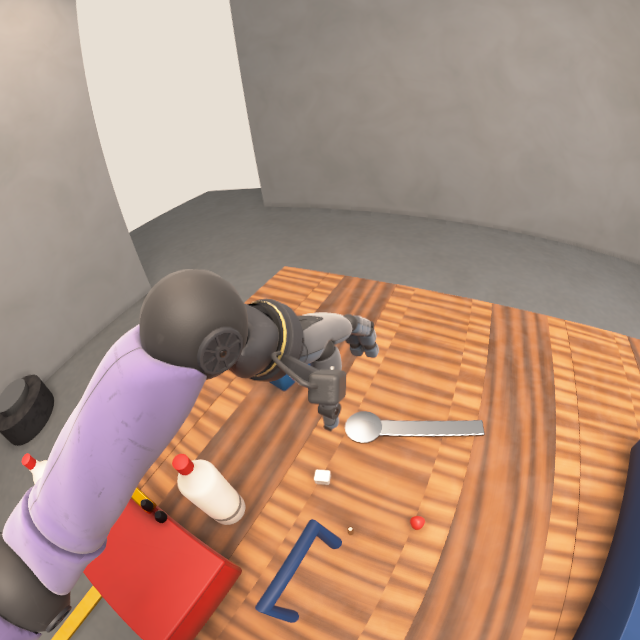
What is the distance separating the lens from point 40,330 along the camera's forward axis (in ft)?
4.278

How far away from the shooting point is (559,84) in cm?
127.8

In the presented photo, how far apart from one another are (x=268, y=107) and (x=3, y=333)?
274.5cm

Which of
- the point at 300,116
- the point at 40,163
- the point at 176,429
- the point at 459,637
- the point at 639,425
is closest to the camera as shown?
the point at 176,429

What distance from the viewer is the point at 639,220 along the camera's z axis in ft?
4.761

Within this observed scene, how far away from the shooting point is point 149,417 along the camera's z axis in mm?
154

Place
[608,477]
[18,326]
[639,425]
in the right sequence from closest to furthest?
[608,477] < [639,425] < [18,326]

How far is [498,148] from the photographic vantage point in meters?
1.824

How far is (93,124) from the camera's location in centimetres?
126.5

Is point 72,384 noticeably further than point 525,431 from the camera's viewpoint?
Yes

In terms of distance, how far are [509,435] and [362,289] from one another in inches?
23.79

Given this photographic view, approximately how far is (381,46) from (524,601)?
2882 mm

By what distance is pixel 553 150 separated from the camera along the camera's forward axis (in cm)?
160.2

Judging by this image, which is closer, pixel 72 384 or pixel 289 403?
pixel 289 403

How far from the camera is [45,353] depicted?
134.9 centimetres

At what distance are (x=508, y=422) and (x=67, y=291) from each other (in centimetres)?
210.8

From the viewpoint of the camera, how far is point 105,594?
253 millimetres

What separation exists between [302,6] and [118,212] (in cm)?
221.3

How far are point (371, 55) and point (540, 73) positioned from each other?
1268mm

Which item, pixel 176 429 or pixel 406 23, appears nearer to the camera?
pixel 176 429

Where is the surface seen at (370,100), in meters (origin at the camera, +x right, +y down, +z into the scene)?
(0.399, -1.733, 2.045)

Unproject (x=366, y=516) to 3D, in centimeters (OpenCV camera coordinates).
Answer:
(7.6, 32.1, 44.2)

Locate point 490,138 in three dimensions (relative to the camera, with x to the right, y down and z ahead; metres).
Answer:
(1.253, -1.334, 1.809)
